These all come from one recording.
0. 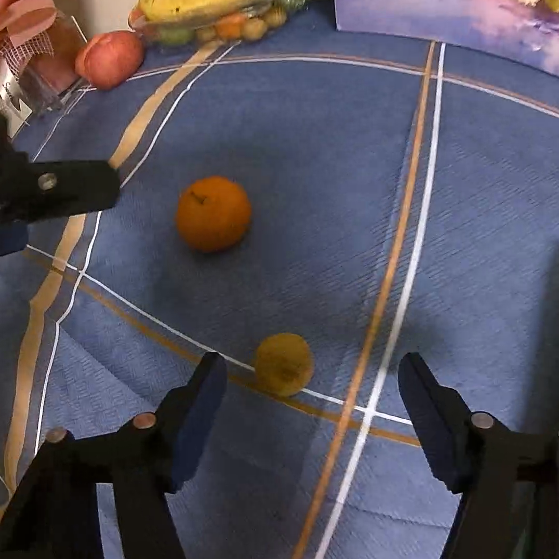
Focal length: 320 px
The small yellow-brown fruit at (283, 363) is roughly 1.0 in across.
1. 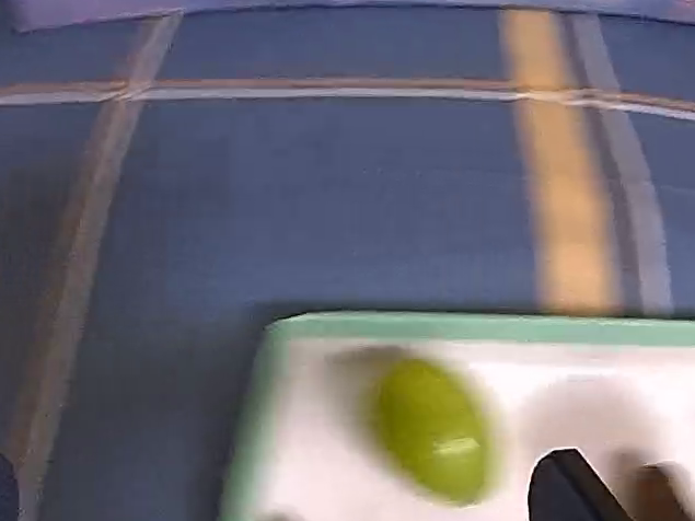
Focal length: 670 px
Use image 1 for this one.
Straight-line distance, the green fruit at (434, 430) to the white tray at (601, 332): 2.8 in.
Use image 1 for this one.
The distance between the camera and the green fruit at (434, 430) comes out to 7.8 in.
